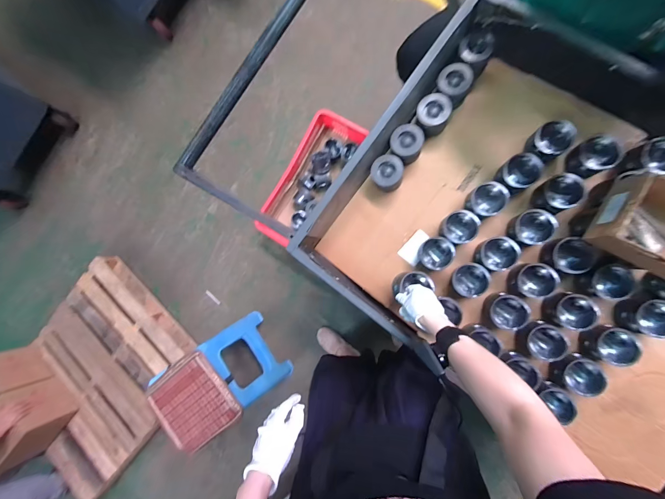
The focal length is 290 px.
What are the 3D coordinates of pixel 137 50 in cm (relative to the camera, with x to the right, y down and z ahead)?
(-102.3, -104.6, 152.5)

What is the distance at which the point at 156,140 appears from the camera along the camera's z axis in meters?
1.517

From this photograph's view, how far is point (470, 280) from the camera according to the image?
2.450 ft

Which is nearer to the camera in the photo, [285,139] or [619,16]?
[619,16]

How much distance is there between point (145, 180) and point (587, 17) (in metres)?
1.869

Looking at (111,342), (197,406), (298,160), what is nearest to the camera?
(197,406)

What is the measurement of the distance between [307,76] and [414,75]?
93.5cm

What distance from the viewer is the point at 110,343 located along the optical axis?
4.781 ft

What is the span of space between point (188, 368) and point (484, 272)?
99.3cm

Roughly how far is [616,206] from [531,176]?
0.176m

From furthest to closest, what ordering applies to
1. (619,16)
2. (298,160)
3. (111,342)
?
(111,342) → (298,160) → (619,16)

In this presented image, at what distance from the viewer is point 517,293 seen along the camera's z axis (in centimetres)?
71.3

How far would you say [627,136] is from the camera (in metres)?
0.707

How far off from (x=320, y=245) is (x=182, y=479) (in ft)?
4.760

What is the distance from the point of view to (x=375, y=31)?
158.9 centimetres

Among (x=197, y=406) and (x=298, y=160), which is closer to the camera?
(x=197, y=406)

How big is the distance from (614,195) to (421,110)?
0.475 metres

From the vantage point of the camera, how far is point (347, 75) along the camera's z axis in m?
1.392

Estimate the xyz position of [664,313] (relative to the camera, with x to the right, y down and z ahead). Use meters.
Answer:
(0.741, 0.143, 0.648)

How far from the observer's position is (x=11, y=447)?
4.038 ft

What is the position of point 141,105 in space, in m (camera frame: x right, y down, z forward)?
(-0.970, -0.730, 1.475)

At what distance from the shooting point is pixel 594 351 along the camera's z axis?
679 millimetres

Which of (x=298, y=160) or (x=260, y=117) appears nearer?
(x=298, y=160)
